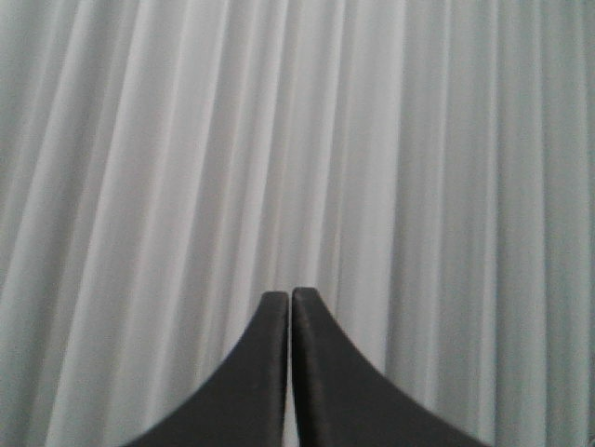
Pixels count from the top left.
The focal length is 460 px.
Depth estimate for point (175, 70), please.
=> It's 102.2 cm away.
Depth estimate for point (309, 143), please.
=> It's 107.0 cm away.
Depth estimate for point (406, 344), please.
=> It's 104.5 cm away.
Depth estimate for point (43, 19), please.
=> It's 101.2 cm away.
Depth estimate for point (401, 161), please.
=> It's 111.0 cm away.
